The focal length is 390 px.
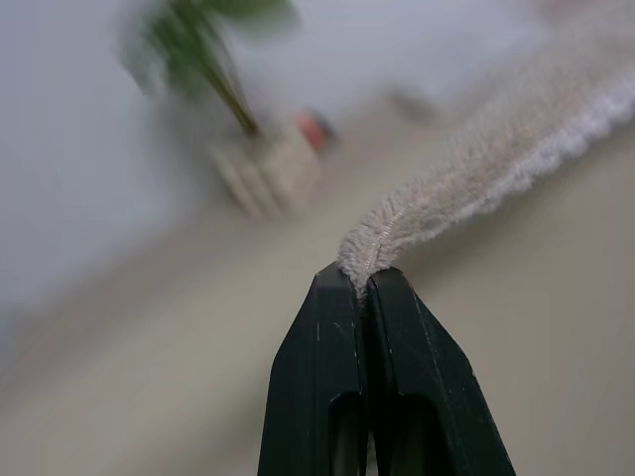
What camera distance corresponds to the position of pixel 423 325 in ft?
0.230

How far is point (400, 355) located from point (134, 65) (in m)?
0.415

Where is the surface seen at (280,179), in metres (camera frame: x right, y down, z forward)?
(-0.043, -0.068, 0.449)

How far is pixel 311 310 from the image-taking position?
2.93 inches

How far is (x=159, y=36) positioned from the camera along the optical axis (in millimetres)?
340

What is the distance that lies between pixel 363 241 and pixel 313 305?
0.024 m

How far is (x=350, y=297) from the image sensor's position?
0.254ft

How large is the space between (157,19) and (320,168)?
0.219 metres

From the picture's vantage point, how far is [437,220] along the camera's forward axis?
0.097m

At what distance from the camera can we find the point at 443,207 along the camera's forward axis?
98 millimetres

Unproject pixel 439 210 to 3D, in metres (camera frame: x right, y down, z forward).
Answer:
(0.030, -0.007, 0.097)

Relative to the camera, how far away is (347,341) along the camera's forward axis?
67 millimetres

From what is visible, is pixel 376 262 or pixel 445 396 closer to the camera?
pixel 445 396

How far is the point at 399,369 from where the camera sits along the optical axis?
6.2 cm

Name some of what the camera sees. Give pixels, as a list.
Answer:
- terry cloth (475, 169)
